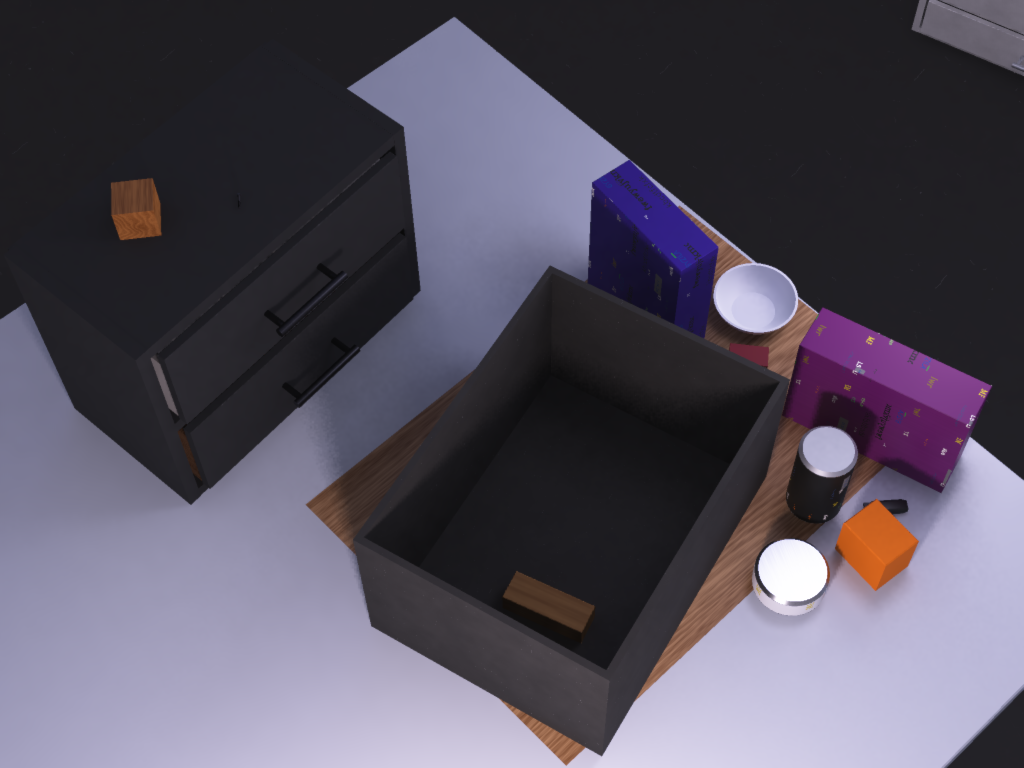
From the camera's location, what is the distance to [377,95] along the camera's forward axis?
230.4 centimetres

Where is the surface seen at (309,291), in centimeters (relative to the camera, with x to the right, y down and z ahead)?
(-22.9, -10.5, 187.8)

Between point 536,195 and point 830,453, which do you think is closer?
point 830,453

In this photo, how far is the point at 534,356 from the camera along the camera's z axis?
1955mm

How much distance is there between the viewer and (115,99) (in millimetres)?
3483

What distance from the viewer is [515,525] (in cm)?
194.7

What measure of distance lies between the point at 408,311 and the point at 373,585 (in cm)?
45.8

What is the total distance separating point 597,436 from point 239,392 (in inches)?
17.10

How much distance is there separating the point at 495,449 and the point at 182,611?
409 millimetres

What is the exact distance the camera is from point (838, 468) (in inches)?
72.67

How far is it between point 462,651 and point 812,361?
51.9 cm

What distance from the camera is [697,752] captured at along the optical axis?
180.3cm

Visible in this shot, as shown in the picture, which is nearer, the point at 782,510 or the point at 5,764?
the point at 5,764

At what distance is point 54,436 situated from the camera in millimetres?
2022

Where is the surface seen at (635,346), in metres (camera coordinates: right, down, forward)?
(0.141, -0.043, 1.896)

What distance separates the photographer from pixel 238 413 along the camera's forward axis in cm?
191.0
